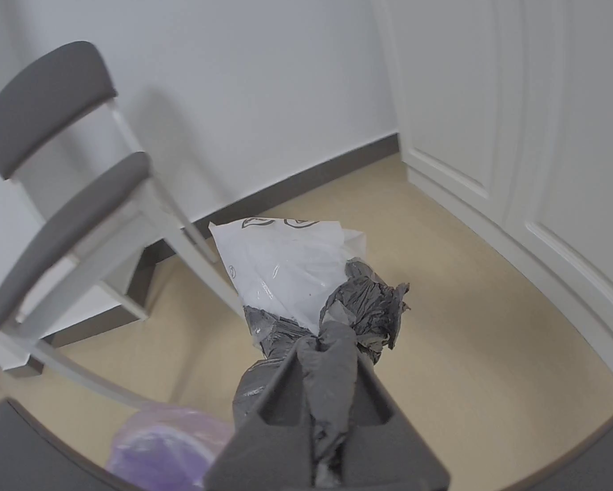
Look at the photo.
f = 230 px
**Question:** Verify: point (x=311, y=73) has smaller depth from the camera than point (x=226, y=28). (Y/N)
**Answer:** N

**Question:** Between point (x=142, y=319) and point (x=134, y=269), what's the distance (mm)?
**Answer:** ~194 millimeters

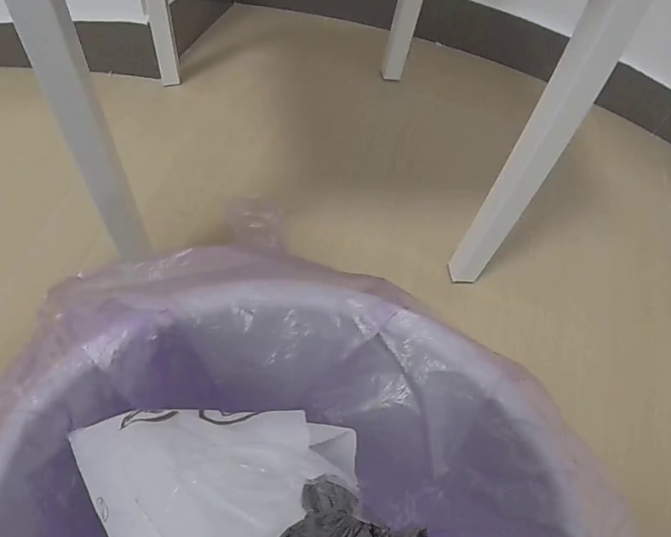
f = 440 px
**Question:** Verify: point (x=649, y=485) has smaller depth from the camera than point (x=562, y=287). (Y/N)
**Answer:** Y

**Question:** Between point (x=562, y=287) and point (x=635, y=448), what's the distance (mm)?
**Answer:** ~197 millimeters

